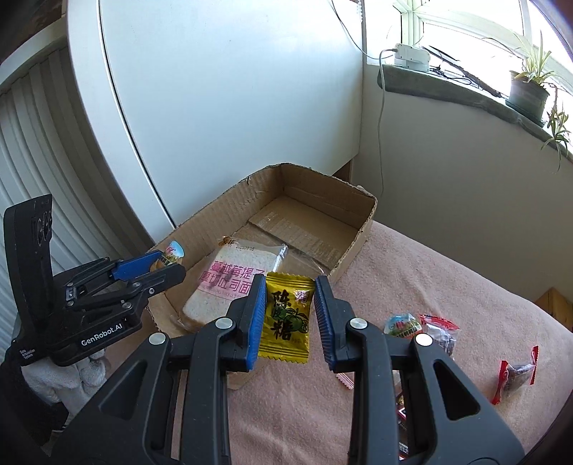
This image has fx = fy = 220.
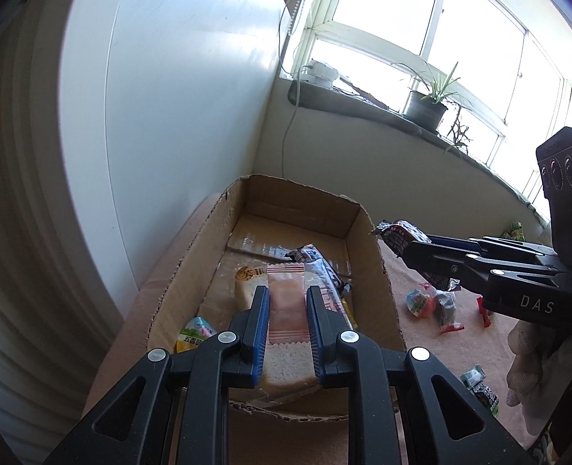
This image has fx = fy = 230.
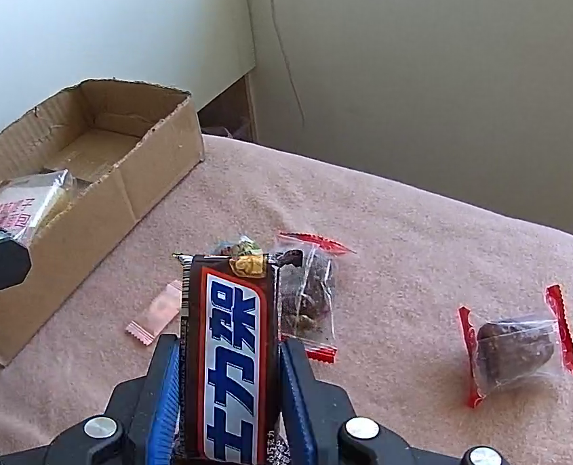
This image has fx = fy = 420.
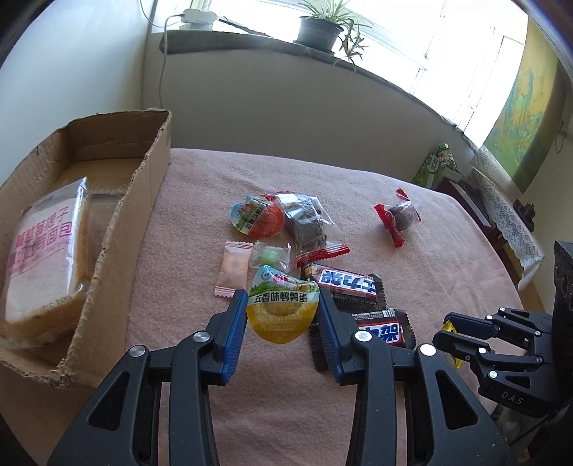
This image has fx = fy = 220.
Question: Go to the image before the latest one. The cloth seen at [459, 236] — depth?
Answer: Close to 283 mm.

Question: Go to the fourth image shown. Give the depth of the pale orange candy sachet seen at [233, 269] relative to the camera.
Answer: It's roughly 158 mm from the lens.

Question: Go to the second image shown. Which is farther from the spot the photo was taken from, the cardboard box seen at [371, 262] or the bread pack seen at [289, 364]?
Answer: The cardboard box sits farther back.

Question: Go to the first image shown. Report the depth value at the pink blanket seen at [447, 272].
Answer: The depth is 226 mm.

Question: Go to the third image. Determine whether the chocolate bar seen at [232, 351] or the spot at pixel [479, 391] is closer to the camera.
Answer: Looks like the chocolate bar seen at [232, 351].

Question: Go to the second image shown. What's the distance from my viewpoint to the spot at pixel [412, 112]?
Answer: Maybe 626 mm.

